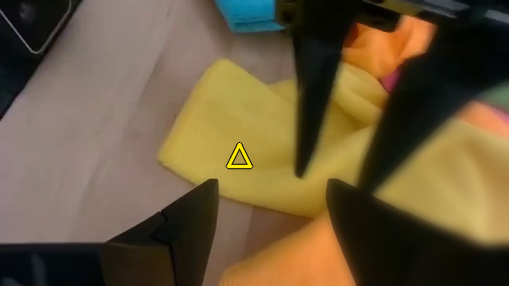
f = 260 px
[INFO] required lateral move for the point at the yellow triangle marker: Left
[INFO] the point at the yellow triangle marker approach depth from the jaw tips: 6.0 cm
